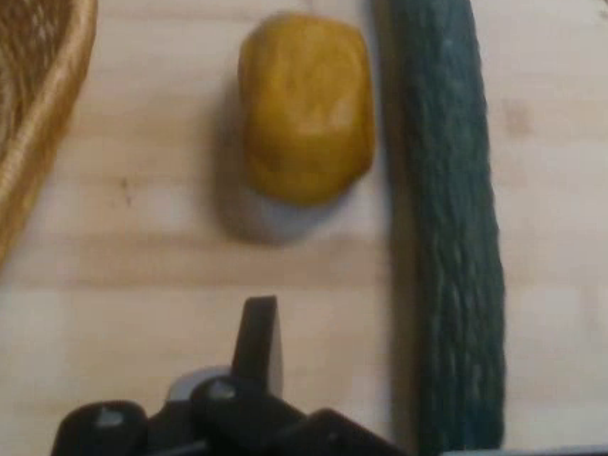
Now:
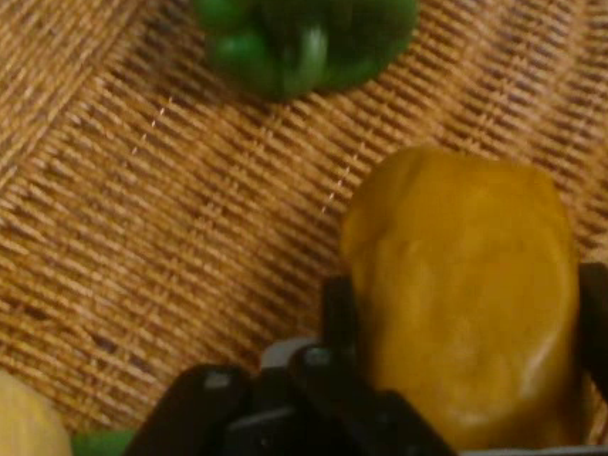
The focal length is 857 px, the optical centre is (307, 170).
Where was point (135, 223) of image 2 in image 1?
out of view
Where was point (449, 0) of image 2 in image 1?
out of view
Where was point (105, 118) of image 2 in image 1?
out of view
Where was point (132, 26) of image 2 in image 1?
out of view
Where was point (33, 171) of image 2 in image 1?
out of view
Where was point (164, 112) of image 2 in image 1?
out of view
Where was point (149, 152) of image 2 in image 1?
out of view
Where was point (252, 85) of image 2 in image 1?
out of view
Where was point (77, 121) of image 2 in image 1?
out of view
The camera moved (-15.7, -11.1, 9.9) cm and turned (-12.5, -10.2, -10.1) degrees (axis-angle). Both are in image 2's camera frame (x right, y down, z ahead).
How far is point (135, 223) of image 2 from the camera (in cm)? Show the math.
Match in image 1: out of view, so can't triangulate
Depth ≈ 26.2 cm
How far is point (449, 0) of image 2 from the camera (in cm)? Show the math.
Match in image 1: out of view, so can't triangulate
Depth ≈ 29.0 cm
